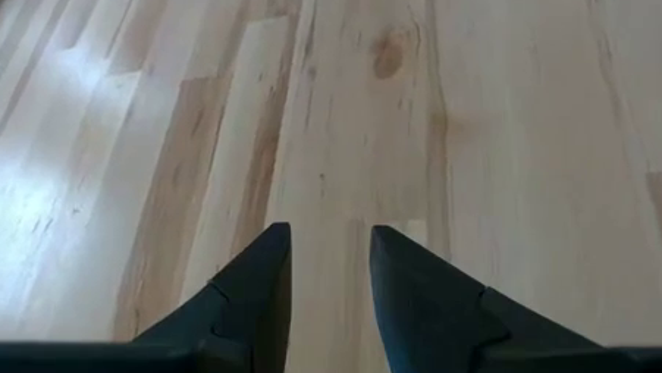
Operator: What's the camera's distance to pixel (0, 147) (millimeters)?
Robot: 375 millimeters.
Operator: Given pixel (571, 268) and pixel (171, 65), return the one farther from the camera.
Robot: Pixel (171, 65).
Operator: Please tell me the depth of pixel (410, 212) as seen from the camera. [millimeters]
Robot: 243 millimeters.
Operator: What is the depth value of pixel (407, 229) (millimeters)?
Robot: 240 millimeters.
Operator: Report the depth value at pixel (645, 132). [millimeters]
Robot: 228 millimeters.
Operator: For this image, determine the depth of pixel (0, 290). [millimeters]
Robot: 300 millimeters.
